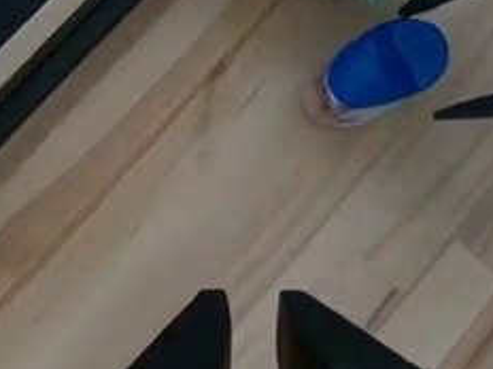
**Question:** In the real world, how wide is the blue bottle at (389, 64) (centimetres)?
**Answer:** Approx. 4.1 centimetres.

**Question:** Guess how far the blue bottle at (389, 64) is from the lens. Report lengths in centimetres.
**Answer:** Approx. 35.4 centimetres.

